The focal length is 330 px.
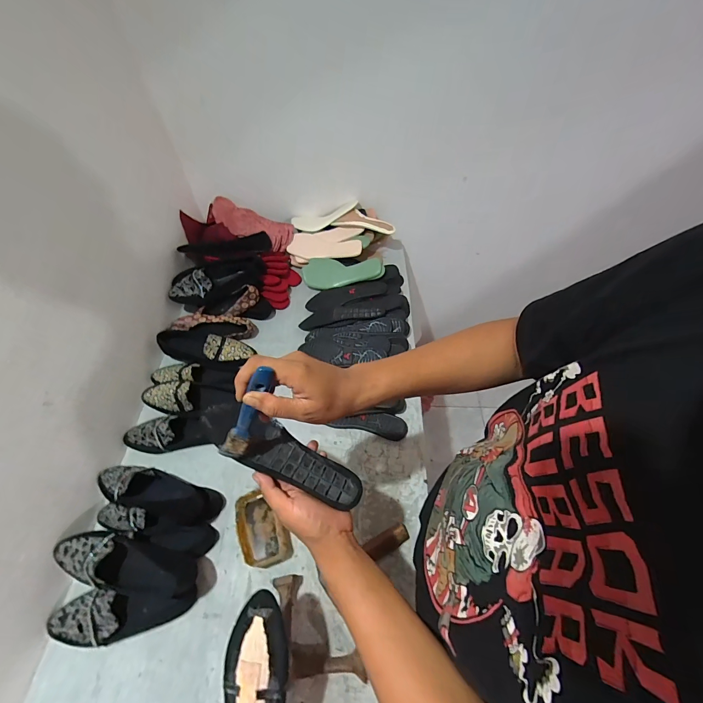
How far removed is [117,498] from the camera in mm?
634

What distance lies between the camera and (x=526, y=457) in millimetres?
277

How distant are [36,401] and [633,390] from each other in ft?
2.666

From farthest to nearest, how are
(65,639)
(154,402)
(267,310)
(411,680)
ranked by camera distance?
(267,310), (154,402), (65,639), (411,680)

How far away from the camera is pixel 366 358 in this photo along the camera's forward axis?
85.3 centimetres

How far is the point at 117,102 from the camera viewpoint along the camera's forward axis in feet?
2.807

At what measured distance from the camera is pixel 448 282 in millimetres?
1395

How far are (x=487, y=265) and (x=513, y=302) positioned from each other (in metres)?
0.243

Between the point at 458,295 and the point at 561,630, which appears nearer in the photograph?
the point at 561,630

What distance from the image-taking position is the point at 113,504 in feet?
2.189

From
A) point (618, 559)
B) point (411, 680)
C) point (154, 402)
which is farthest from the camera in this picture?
point (154, 402)

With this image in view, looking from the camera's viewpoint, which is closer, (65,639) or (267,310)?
(65,639)

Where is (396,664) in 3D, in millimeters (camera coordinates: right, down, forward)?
(43, 300, 318)

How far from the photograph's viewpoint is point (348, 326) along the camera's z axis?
3.002 ft

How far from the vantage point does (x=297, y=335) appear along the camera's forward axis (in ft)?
3.144

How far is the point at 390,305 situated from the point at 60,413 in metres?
0.775

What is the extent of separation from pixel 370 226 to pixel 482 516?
918 millimetres

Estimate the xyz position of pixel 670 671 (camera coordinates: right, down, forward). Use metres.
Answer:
(0.142, 0.143, 0.148)

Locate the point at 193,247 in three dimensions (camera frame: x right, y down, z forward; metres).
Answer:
(-0.459, -0.304, 0.966)

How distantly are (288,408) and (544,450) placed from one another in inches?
9.11

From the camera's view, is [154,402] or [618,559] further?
[154,402]

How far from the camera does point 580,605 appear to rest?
0.638 ft

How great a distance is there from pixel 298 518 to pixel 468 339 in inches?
11.87
